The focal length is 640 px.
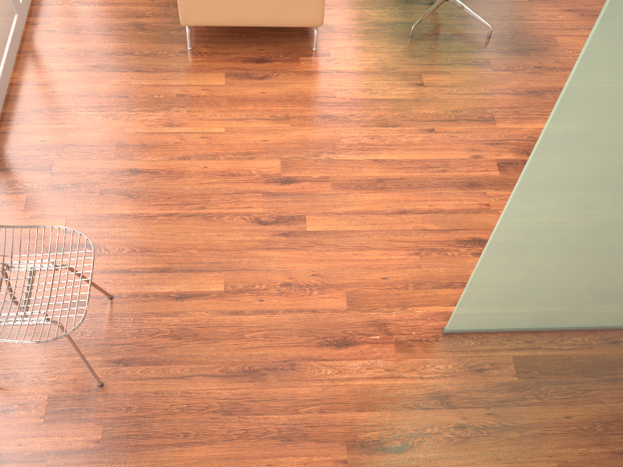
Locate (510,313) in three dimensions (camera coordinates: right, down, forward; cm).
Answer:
(89, 36, 286)

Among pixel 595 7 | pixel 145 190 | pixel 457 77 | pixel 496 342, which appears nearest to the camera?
pixel 496 342

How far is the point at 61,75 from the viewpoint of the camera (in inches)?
153

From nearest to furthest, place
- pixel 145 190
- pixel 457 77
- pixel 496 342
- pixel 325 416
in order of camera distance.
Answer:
pixel 325 416 < pixel 496 342 < pixel 145 190 < pixel 457 77

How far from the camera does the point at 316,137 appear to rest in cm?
371

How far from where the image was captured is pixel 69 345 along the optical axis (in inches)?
110

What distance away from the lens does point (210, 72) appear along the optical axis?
4.00m

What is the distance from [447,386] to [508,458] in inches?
15.4

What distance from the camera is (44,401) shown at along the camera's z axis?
8.58 ft

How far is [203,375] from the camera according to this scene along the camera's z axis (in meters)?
2.74

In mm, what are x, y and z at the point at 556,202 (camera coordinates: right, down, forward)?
(849, -105, 2266)

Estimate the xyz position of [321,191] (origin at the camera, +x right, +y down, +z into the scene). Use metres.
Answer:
(0.05, -0.22, 3.46)

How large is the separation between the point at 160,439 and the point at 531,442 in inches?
61.6

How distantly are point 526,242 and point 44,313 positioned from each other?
1.85m

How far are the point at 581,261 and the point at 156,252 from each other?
1.92 metres

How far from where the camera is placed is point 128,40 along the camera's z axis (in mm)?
4138

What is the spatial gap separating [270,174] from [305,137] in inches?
13.9

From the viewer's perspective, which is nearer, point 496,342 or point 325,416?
point 325,416

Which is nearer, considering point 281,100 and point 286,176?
point 286,176

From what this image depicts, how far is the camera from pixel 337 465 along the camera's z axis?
2532 mm

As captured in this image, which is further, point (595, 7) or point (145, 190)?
point (595, 7)

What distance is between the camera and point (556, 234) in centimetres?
241

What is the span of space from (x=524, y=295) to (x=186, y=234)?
1631mm
